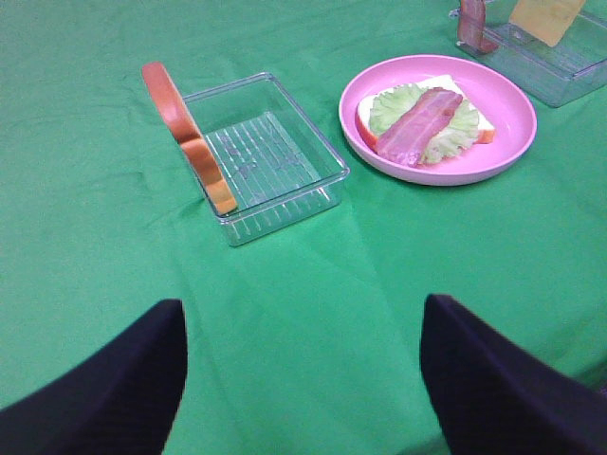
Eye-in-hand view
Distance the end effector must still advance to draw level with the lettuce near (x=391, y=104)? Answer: 42.2 centimeters
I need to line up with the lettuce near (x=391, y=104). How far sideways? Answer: right: 10.5 centimeters
